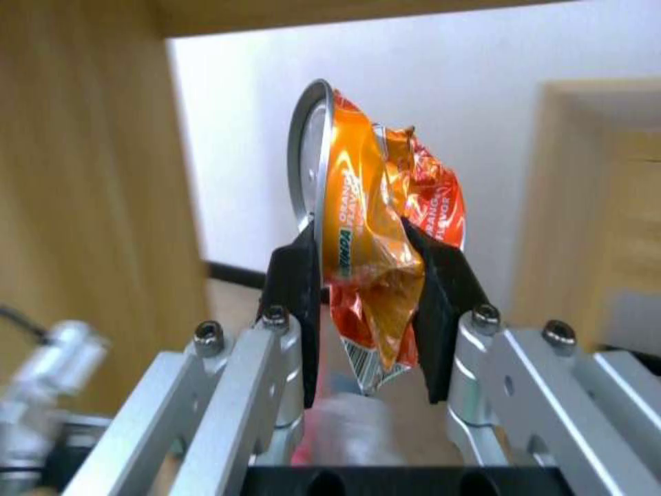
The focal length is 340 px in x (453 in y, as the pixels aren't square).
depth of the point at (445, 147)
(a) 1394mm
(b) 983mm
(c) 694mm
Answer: c
